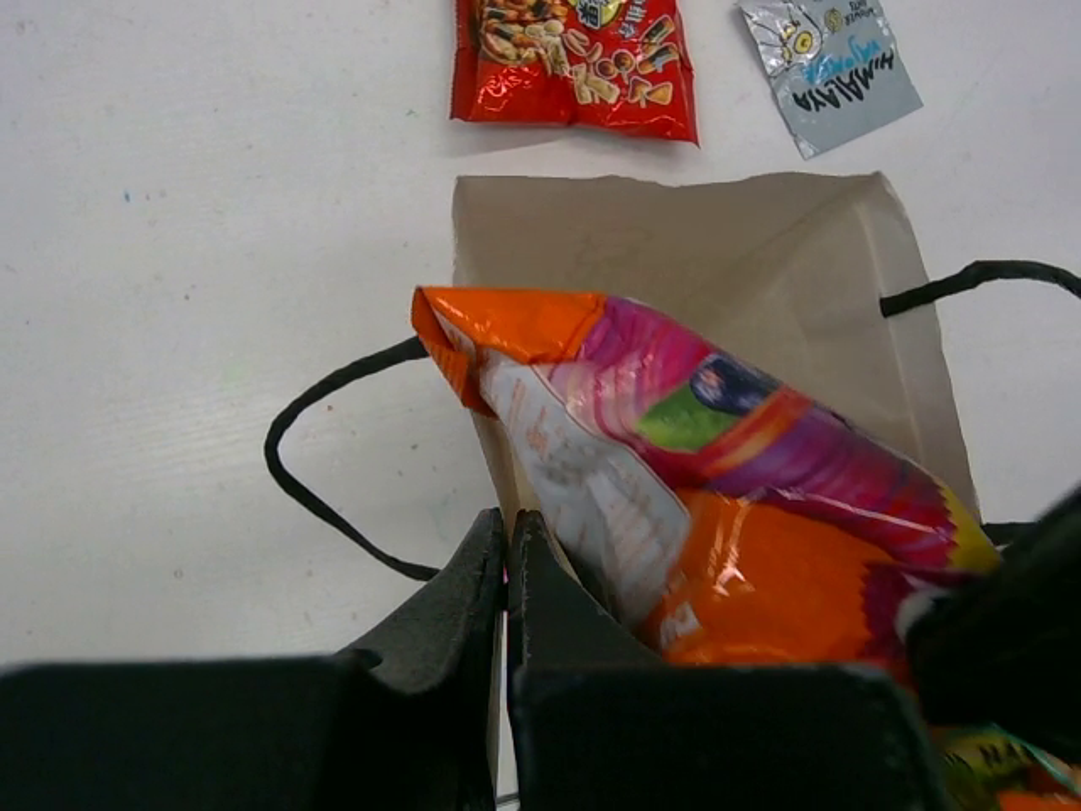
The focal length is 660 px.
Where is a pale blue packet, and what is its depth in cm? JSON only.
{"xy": [828, 71], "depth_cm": 39.4}
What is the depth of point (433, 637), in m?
0.079
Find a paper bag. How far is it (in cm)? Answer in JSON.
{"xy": [727, 271], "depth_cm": 20.7}
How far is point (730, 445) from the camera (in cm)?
10.7
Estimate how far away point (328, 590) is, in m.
0.339
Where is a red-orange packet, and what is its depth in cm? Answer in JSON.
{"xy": [575, 59], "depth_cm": 34.4}
